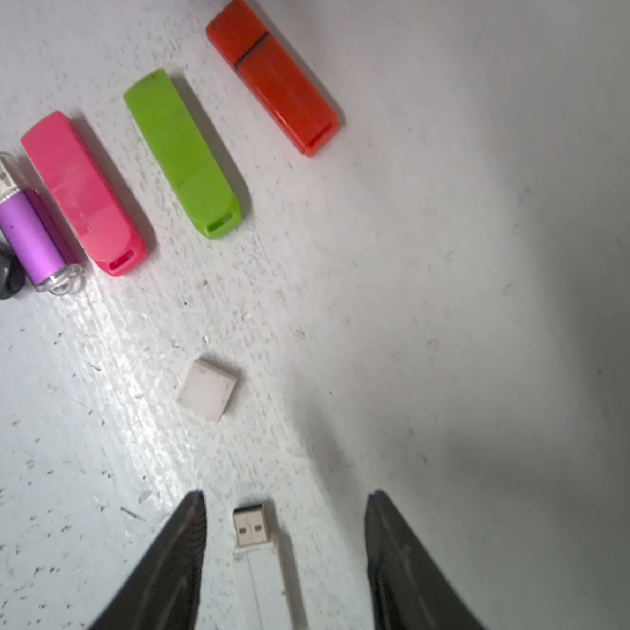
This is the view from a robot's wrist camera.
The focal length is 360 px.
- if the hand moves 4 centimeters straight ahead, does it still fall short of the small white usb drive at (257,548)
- Nope.
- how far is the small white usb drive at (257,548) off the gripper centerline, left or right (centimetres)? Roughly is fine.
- Left by 1 centimeter.
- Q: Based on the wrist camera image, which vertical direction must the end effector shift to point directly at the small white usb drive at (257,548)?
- Down.
